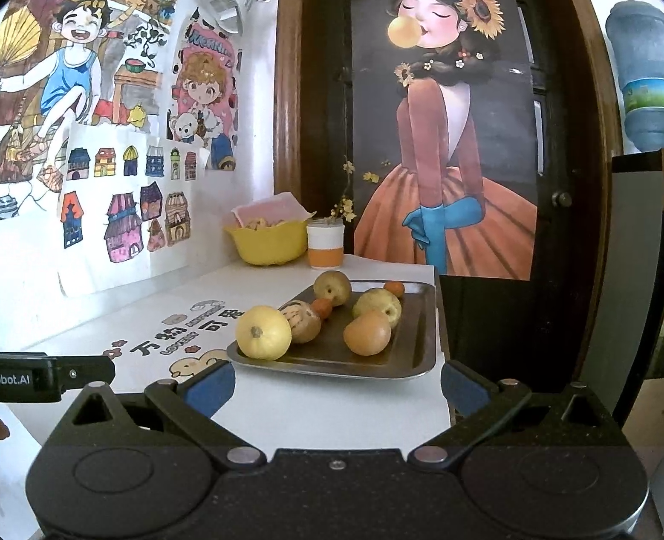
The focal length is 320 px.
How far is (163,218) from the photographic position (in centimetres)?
52.7

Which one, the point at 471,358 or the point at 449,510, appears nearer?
the point at 449,510

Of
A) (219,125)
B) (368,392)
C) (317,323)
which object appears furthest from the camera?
(219,125)

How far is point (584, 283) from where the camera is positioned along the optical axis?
69.4 centimetres

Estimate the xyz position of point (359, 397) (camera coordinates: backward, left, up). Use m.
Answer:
(-0.244, -0.022, -0.104)

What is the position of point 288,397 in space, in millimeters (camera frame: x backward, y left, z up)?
(-246, 36, -104)

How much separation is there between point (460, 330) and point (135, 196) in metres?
0.988

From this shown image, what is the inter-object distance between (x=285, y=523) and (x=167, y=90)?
675 millimetres

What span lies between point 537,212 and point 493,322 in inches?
15.44

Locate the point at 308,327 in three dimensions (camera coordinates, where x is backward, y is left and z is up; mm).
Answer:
(-331, 25, -60)

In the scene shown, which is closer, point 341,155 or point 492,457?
point 492,457

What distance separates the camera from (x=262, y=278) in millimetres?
630

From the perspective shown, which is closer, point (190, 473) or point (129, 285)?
point (190, 473)

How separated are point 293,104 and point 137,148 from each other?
459 mm

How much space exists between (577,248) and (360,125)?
2.532ft

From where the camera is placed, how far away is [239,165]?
30.48 inches

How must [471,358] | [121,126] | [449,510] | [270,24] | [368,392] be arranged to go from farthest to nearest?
1. [471,358]
2. [270,24]
3. [121,126]
4. [368,392]
5. [449,510]

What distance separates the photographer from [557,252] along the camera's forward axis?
2.723ft

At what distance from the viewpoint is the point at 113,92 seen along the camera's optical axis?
36.9 centimetres

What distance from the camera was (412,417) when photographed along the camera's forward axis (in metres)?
0.215

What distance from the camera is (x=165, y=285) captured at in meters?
0.551

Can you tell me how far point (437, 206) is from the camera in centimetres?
92.9

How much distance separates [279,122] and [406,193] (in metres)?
0.435
